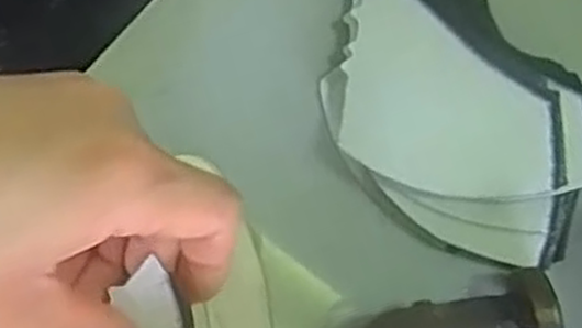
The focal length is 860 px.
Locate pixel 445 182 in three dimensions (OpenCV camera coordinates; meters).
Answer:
(0.051, 0.006, 0.282)

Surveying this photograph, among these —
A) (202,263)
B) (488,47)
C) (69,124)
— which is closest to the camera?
(69,124)

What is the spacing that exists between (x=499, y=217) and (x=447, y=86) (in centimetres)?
4.7

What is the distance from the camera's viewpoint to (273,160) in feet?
0.994

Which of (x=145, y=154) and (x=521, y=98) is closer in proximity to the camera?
(x=145, y=154)

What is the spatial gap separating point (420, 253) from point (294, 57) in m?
0.083

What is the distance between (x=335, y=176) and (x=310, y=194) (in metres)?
0.011

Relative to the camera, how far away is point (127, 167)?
223 mm

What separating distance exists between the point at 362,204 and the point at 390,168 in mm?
20

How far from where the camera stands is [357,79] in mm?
294

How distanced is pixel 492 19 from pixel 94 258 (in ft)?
0.526

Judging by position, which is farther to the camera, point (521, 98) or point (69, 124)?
point (521, 98)

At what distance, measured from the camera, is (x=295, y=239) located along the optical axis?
0.299 m

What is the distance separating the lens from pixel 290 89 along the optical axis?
30.7cm

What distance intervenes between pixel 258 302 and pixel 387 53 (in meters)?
0.095

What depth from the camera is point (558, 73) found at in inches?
11.62

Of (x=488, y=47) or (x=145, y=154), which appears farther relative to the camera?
(x=488, y=47)

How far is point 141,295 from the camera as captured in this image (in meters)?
0.273

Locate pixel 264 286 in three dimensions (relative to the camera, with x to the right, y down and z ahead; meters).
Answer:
(-0.009, 0.041, 0.290)

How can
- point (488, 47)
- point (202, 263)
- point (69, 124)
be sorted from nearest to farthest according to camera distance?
1. point (69, 124)
2. point (202, 263)
3. point (488, 47)

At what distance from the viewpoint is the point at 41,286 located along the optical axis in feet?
0.768

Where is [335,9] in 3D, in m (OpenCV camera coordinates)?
(0.016, -0.057, 0.315)

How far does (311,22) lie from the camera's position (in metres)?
0.314
